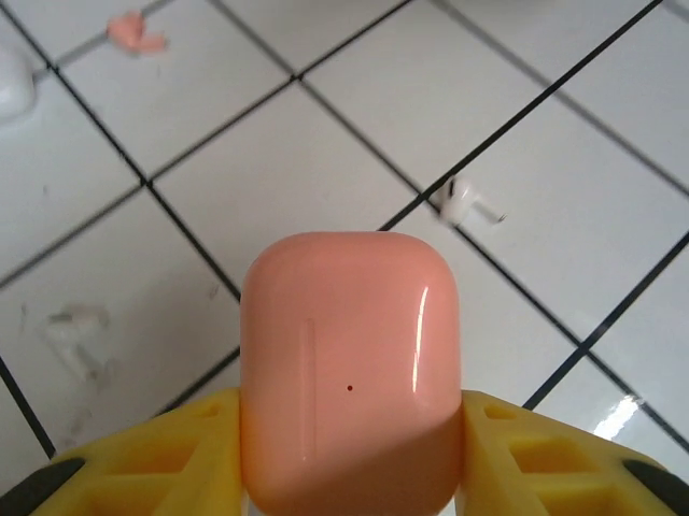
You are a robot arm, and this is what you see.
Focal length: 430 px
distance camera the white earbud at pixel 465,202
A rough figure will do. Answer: 8in
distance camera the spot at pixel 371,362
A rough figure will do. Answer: 3in
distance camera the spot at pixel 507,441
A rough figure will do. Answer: 3in
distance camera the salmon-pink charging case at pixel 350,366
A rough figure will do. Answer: 3in
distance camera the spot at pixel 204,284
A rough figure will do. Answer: 8in
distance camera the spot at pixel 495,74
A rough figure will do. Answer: 9in
